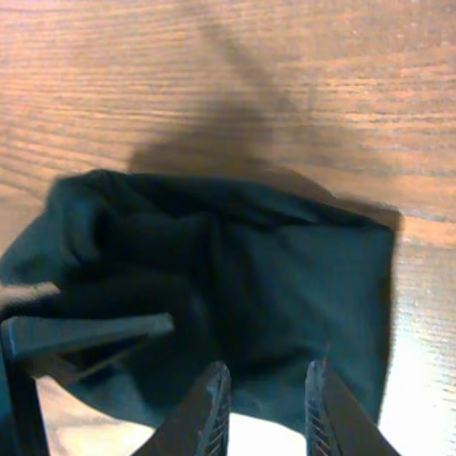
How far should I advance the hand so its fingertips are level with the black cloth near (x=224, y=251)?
Looks like 21.9cm.
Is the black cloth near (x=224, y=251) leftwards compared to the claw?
yes
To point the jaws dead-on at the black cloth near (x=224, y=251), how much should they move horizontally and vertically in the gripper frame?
The gripper should go 3.5cm to the left and 7.5cm down.
